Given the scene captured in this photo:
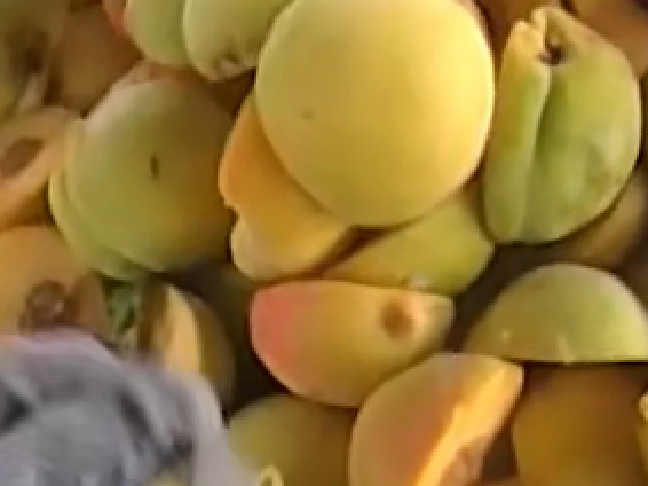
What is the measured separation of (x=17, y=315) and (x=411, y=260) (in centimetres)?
14.2

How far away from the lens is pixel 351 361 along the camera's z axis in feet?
1.344

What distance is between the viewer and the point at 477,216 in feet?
1.357

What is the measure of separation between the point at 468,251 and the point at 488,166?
0.032 m

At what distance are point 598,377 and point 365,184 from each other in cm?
8.7

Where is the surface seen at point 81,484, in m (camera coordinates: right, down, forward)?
(-0.048, 0.048, 0.282)

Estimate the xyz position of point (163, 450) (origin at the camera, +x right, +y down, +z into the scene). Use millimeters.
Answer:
(-33, 43, 293)

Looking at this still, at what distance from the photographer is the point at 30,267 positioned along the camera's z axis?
47.2 cm

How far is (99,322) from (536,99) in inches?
6.53

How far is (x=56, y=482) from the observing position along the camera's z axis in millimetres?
282

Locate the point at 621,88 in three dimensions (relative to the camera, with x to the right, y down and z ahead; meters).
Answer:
(0.087, -0.045, 0.405)

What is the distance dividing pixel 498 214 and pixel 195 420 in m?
0.141

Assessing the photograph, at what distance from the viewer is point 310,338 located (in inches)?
16.35

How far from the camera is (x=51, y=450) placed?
0.942 feet

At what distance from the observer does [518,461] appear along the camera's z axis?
40.8 cm

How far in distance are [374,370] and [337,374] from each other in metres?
0.014

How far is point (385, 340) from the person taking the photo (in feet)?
1.318

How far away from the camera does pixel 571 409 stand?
0.399m
